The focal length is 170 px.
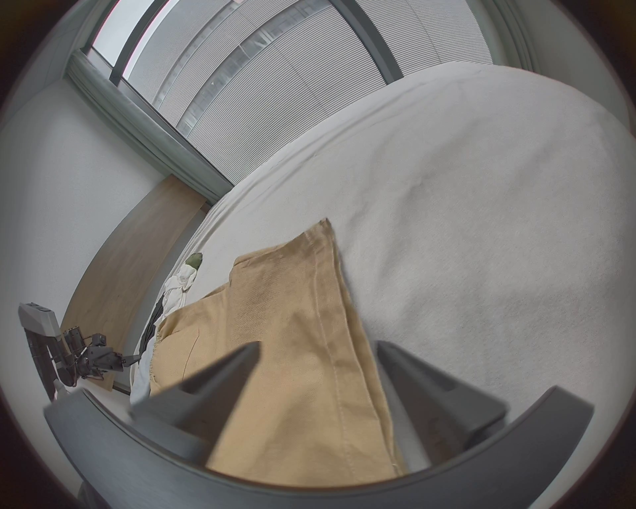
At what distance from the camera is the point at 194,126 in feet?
3.004

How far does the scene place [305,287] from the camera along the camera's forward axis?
137 millimetres

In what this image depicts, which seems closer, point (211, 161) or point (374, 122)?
point (374, 122)

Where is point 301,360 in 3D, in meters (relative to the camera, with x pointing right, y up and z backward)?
(-0.011, -0.075, -0.111)

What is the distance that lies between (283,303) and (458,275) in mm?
130

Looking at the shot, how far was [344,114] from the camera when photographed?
1.865 ft

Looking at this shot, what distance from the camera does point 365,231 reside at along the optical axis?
152mm

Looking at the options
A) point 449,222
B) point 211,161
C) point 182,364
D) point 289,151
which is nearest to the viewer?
point 449,222

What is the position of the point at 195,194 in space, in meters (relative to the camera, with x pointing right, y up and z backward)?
(-1.023, 0.509, -1.206)

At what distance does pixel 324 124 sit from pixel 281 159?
28.0 cm

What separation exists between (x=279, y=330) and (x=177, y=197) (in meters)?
1.509

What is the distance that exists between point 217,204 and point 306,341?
4.464 feet

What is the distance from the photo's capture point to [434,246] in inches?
4.10

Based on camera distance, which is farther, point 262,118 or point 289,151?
point 262,118

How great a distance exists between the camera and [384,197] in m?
0.163

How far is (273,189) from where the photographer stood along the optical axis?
42.4 cm

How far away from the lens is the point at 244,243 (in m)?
0.327

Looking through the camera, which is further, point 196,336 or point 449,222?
point 196,336

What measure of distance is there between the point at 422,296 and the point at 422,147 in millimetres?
193

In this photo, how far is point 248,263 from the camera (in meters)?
0.201

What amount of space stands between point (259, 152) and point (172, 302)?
1111 millimetres

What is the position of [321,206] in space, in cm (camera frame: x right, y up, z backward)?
(0.5, 6.5, -22.7)

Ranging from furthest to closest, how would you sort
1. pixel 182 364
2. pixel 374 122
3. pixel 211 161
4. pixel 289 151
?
pixel 211 161 → pixel 289 151 → pixel 374 122 → pixel 182 364
